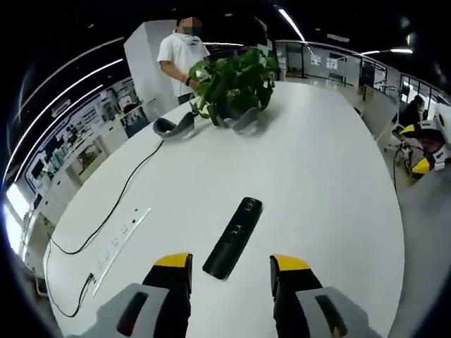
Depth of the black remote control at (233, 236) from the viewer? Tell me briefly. Approximately 223 mm.
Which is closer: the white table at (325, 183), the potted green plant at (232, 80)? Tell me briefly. The white table.
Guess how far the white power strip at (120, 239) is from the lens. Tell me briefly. Maybe 248 mm.
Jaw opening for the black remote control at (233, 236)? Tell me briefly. Probably around 41 mm.
